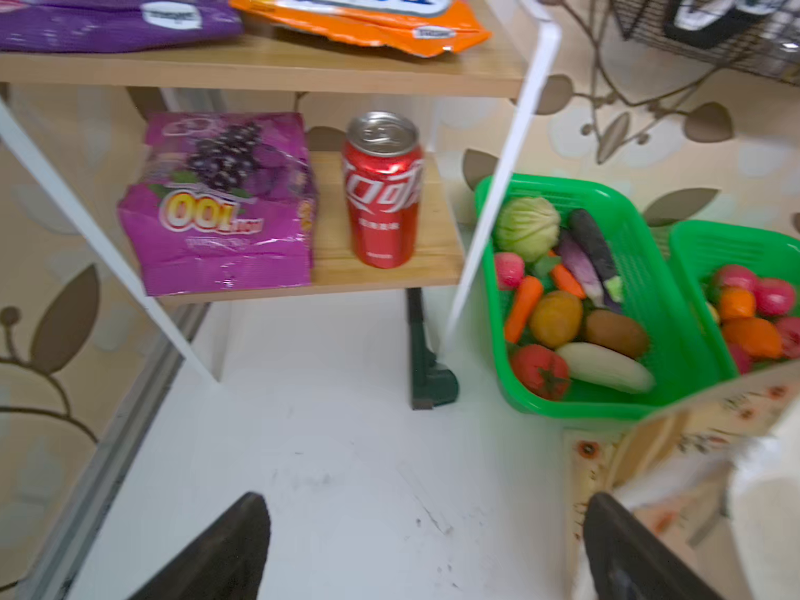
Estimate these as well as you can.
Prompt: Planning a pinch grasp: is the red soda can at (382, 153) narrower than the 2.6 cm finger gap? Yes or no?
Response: no

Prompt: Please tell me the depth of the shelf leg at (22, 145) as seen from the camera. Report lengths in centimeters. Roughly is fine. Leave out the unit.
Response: 20

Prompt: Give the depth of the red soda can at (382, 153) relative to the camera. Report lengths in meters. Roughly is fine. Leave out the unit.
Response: 0.25

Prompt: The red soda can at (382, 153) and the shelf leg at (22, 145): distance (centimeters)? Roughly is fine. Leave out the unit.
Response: 20

